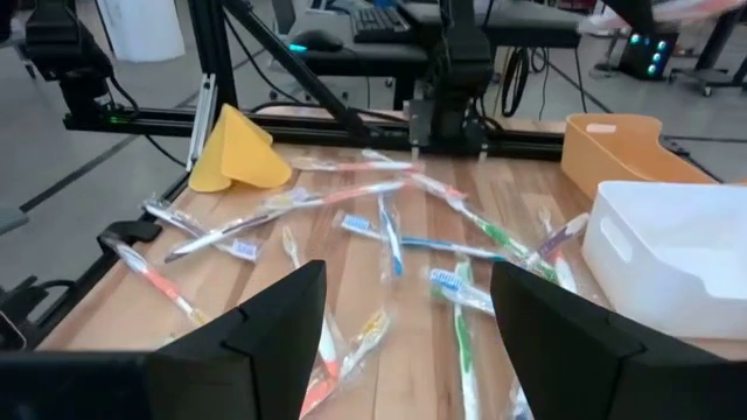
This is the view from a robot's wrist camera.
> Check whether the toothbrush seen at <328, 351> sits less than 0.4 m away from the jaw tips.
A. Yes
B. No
A
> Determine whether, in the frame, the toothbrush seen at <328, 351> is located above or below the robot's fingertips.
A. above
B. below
B
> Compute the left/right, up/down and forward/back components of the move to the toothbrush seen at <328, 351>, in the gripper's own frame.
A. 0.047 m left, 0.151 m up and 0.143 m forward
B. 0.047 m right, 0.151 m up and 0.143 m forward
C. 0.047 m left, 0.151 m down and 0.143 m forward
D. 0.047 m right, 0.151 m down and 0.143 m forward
C
